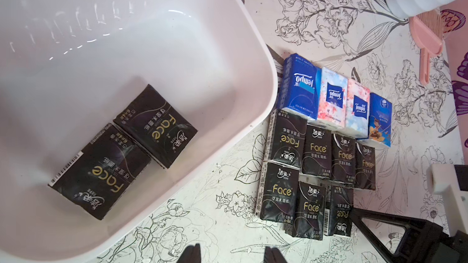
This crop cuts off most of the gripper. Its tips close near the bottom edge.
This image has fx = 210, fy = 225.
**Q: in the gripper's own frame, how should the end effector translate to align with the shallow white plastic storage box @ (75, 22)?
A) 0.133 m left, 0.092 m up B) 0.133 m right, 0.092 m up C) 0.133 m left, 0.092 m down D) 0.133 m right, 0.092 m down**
A) 0.133 m left, 0.092 m up

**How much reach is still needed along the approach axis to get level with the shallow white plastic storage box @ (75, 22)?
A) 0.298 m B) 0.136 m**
B) 0.136 m

